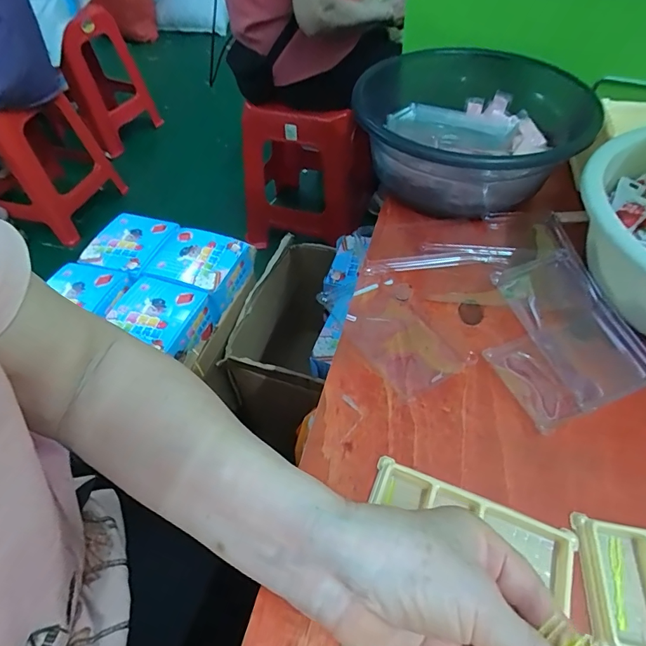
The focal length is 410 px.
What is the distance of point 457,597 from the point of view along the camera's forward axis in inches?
7.12

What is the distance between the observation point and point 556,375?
36.7 cm

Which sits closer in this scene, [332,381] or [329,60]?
[332,381]

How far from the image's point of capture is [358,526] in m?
0.19

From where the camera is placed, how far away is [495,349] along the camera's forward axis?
367 mm

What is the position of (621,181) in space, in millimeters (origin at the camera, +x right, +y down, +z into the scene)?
(314, -148, 436)

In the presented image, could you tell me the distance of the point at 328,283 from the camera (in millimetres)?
812

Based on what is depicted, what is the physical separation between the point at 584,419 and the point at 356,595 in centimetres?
24.5

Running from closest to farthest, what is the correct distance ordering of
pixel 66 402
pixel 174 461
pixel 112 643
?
pixel 174 461 < pixel 66 402 < pixel 112 643

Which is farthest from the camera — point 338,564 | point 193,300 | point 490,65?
point 193,300

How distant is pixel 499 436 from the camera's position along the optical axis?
33.5 cm

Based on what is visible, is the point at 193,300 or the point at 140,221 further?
the point at 140,221

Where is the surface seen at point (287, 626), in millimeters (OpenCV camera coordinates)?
(-23, 191, 261)

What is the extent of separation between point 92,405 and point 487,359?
0.31 m

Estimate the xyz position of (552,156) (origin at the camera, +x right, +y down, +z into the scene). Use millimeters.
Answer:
(216, -157, 391)

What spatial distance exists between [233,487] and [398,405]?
0.17 meters

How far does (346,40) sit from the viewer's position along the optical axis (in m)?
0.79

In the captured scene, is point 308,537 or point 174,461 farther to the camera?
point 174,461

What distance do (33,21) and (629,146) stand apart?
1.56 m

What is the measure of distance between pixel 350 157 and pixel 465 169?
2.733 feet

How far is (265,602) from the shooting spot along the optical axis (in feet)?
0.88

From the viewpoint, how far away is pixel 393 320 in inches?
16.02

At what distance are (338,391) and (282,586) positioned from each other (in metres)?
0.17
